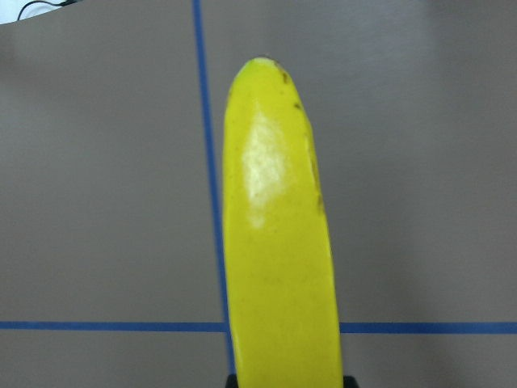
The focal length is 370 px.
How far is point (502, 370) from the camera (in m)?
0.315
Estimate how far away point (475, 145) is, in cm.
32.6
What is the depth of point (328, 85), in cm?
36.7
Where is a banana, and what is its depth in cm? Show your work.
Pixel: (284, 322)
Opposite edges: (224, 229), (325, 220)
Span in pixels = sqrt((325 - 224)^2 + (229 - 220)^2) = 101 px
Physical span: about 3.8 cm
Depth = focal length * physical span / span in pixels = 370 * 3.8 / 101 = 13.9 cm
